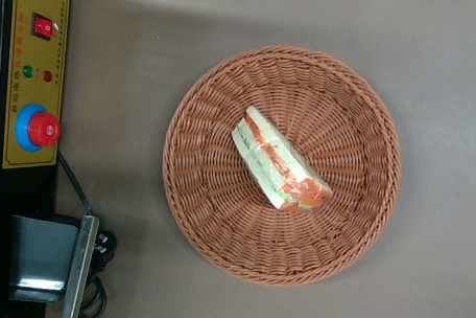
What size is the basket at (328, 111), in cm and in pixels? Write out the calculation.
Physical span: about 29.3 cm
Edge pixels: (281, 46), (281, 285)
Span in the image = 285 - 46 = 239 px
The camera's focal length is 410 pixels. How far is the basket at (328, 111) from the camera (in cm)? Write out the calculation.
Depth = focal length * physical span / span in the image = 410 * 29.3 / 239 = 50.3 cm
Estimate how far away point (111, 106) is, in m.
0.556
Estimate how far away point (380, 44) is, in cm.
52.8
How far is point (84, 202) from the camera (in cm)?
57.2
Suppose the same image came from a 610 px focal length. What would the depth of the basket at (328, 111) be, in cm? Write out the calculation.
Depth = focal length * physical span / span in the image = 610 * 29.3 / 239 = 74.8 cm
